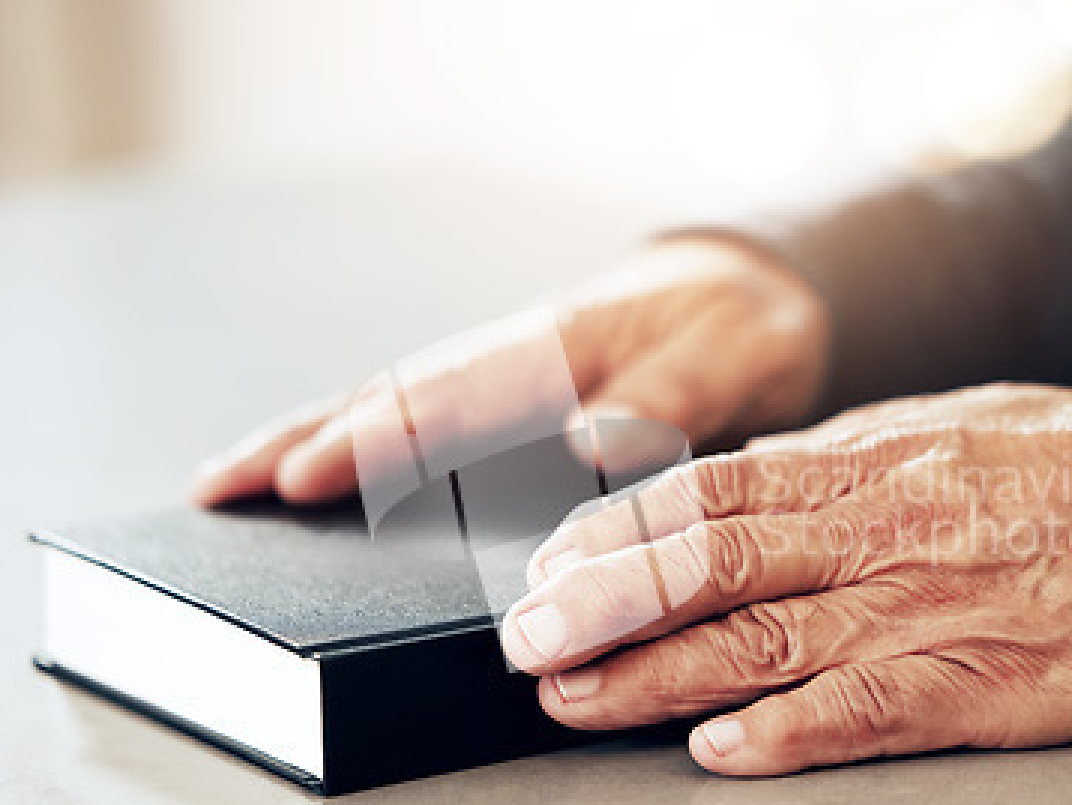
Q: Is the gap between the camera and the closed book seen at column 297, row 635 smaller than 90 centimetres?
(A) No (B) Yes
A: B
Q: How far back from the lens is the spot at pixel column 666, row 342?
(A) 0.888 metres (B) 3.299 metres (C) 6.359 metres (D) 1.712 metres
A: A
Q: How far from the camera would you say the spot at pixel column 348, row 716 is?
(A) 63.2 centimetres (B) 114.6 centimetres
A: A
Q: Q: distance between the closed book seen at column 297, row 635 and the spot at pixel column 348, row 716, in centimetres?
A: 2.3 centimetres.
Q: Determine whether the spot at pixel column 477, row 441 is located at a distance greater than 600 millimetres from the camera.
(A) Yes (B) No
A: A
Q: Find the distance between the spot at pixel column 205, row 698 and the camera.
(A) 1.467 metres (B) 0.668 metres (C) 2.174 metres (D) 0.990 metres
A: B
